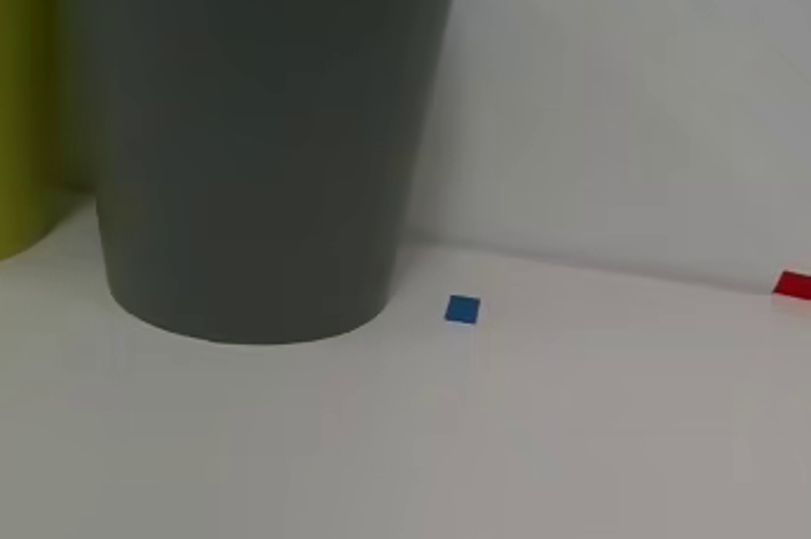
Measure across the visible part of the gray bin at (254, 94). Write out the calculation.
Physical size ≈ 16.5 cm
Opposite edges: (76, 72), (418, 133)
Size in pixels = sqrt((418 - 76)^2 + (133 - 72)^2) = 347 px
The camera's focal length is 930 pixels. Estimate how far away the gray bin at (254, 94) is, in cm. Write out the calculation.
Distance = focal length * physical size / size in pixels = 930 * 16.5 / 347 = 44.2 cm
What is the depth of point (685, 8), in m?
0.587
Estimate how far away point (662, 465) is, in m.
0.441
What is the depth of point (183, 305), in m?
0.465
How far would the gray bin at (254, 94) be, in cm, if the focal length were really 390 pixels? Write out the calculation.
Distance = focal length * physical size / size in pixels = 390 * 16.5 / 347 = 18.5 cm
